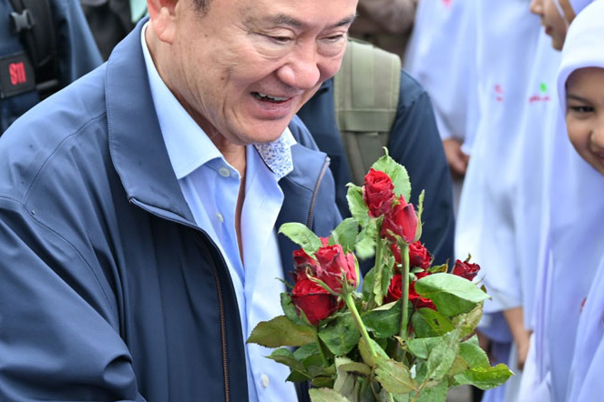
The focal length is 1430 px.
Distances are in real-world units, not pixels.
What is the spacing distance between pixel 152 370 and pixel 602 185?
1804mm

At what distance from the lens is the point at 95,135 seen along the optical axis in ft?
6.95

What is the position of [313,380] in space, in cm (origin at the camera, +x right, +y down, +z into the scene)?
(2, 25, 201)

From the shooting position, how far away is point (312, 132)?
3176 mm

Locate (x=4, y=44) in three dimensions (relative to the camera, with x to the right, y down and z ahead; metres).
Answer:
(-0.74, -0.39, 3.54)

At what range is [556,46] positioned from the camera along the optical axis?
13.8 ft

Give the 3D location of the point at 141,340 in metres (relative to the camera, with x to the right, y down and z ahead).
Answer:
(-0.23, 0.20, 2.09)

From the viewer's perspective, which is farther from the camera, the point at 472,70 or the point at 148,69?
the point at 472,70

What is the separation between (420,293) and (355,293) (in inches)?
3.8

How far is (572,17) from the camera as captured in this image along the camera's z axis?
4.16 m

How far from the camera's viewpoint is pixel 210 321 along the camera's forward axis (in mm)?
2124

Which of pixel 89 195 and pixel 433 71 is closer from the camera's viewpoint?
pixel 89 195

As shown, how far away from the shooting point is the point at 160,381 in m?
2.09

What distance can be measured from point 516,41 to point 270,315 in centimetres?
291

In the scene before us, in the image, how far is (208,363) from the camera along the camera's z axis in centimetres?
212

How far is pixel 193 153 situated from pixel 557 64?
2513mm

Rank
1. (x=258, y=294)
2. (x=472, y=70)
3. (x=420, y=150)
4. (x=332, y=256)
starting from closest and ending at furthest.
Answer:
(x=332, y=256), (x=258, y=294), (x=420, y=150), (x=472, y=70)

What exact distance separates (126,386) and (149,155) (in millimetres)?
350

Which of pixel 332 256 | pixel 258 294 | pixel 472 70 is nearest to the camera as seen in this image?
pixel 332 256

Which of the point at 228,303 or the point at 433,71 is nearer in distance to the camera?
the point at 228,303

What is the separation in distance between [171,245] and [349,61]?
1.30m

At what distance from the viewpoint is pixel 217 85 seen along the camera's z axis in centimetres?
206

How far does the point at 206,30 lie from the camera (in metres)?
2.03
